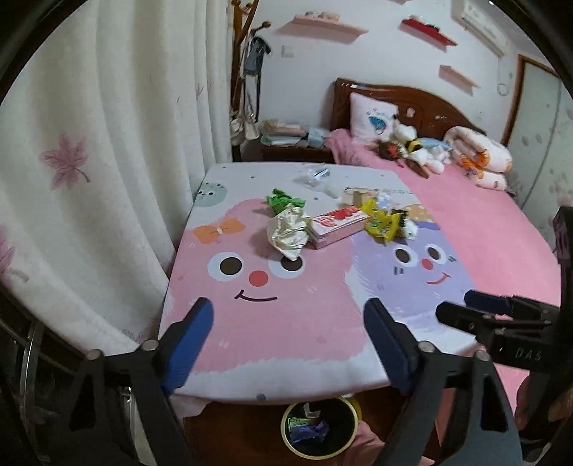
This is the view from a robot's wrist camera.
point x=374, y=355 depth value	287 millimeters
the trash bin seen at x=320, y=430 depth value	571 millimeters
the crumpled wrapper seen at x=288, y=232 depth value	394 millimeters
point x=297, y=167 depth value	675 millimeters
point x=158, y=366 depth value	63 millimeters
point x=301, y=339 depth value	305 millimeters
